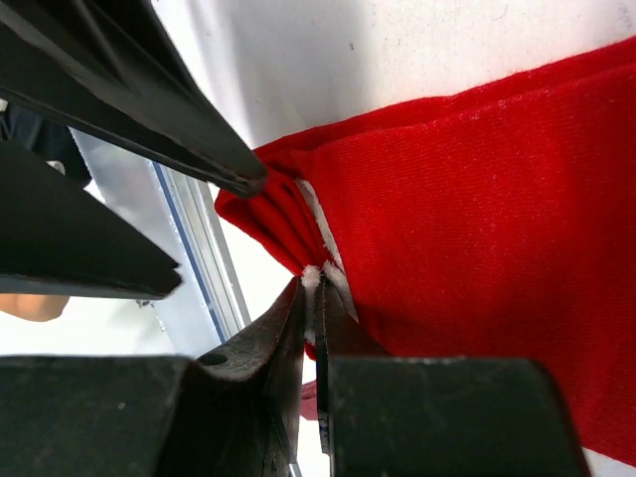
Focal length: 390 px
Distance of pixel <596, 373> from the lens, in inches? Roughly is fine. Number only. 3
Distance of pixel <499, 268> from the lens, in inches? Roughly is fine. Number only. 3
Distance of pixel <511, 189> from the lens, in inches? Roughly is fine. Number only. 3
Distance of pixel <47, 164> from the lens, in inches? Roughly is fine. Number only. 5
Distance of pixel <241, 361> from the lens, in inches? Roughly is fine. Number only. 3
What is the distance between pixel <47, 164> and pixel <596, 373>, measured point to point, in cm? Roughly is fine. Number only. 15
